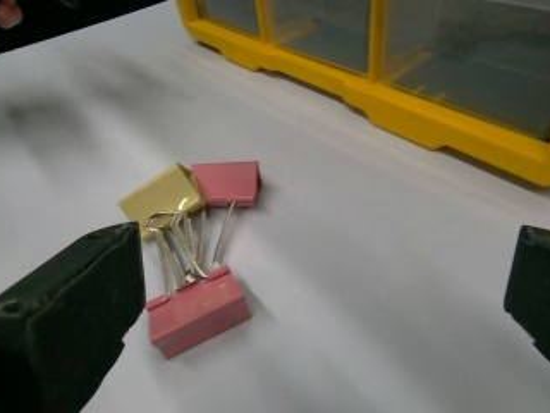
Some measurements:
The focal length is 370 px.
1. Is the separation between pixel (136,370) and the camera under 8 cm? True or false?
False.
2. From this vantage point, how far off is pixel (504,148)?
19.7 cm.
3. What's the camera depth reading for pixel (511,384)?
13.6 cm.
4. Which has the lower depth value, pixel (317,205) or pixel (332,64)?
Pixel (317,205).
